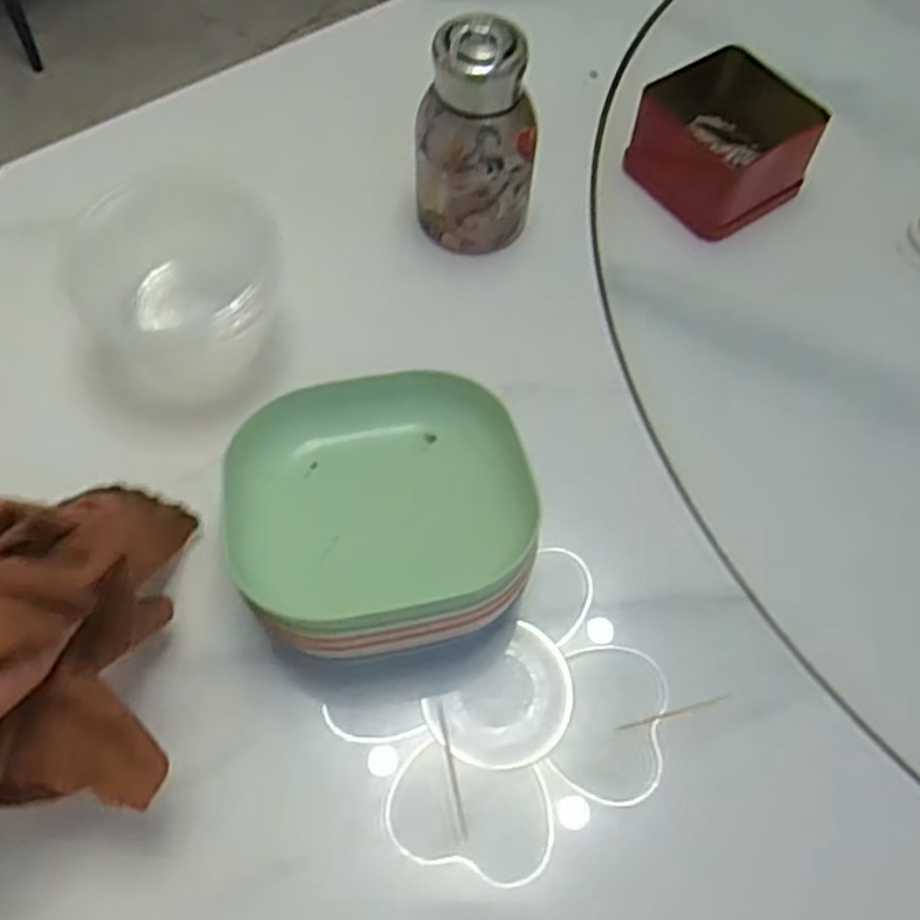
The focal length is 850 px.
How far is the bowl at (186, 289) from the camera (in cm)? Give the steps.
Endpoints: (173, 172), (173, 405)
Physical size ≈ 13.0 cm
Apparent size = 405 − 172 = 233 px
Distance = focal length × physical size ÷ apparent size = 850 × 13.0 ÷ 233 = 47.4 cm
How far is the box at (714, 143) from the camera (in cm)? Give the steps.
Endpoints: (644, 86), (794, 196)
Physical size ≈ 12.2 cm
Apparent size = √((794 − 644)² + (196 − 86)²) = 186 px
Distance = focal length × physical size ÷ apparent size = 850 × 12.2 ÷ 186 = 55.8 cm
